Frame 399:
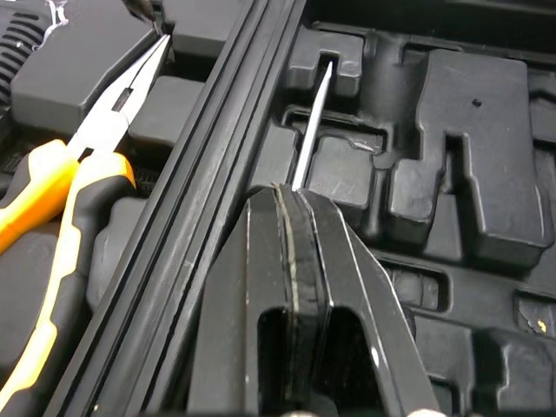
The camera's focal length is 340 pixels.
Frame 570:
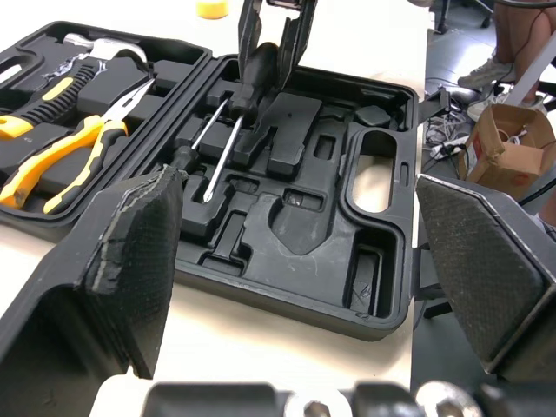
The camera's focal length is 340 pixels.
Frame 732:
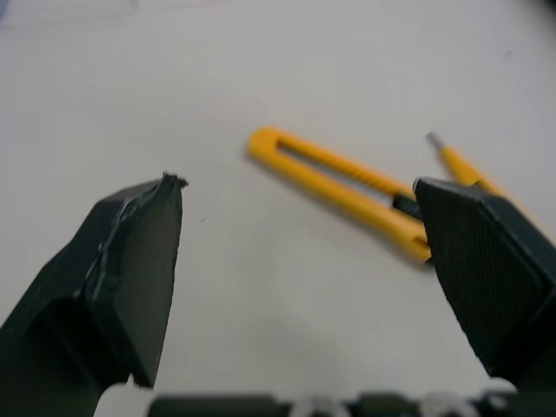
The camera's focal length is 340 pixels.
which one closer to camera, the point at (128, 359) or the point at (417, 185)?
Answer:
the point at (128, 359)
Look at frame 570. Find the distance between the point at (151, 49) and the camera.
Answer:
32.4 centimetres
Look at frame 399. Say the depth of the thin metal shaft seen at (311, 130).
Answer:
12.6 centimetres
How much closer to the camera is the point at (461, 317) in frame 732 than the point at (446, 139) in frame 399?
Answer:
5.1 centimetres
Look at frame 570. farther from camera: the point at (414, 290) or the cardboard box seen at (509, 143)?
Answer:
the cardboard box seen at (509, 143)
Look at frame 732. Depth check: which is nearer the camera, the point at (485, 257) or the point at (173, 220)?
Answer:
the point at (485, 257)
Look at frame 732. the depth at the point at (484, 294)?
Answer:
6.7 centimetres
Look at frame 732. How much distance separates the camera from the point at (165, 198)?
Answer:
8.3 centimetres
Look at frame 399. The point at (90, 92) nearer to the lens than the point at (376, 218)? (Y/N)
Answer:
N
